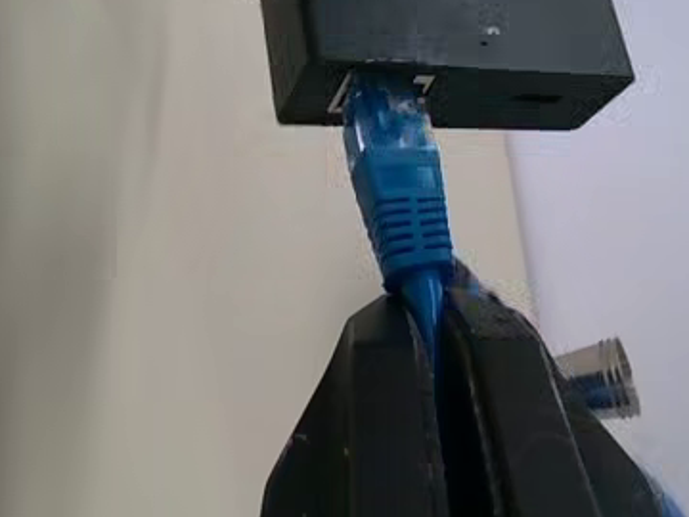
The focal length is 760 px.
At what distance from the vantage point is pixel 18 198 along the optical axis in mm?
220

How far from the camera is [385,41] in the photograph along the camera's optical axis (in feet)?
0.39

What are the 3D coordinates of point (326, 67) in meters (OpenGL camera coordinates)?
(-0.003, 0.029, -0.116)

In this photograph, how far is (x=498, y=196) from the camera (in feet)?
2.44

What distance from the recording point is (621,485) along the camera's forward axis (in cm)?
6.6

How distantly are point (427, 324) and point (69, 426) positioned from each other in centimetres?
15.7

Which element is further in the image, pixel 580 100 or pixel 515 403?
pixel 580 100

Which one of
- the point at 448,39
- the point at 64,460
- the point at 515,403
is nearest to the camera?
the point at 515,403

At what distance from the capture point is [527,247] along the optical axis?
759mm

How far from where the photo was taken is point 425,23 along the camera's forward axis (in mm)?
118

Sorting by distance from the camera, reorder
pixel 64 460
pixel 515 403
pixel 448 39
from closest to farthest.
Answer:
pixel 515 403 → pixel 448 39 → pixel 64 460

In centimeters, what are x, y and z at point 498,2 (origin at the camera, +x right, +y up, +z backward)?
(2.5, 4.2, -12.2)

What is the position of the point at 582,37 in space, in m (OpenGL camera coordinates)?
(0.040, 0.037, -0.124)

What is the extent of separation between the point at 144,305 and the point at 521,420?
206 mm

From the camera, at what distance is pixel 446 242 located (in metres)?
0.10

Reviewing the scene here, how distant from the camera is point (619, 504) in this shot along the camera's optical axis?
0.06m

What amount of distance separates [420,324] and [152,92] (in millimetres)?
237

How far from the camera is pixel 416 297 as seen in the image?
0.293ft

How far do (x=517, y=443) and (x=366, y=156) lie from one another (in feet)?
0.17

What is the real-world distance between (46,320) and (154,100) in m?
0.11

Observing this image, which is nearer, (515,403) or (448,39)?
(515,403)

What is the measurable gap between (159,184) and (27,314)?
0.09 meters
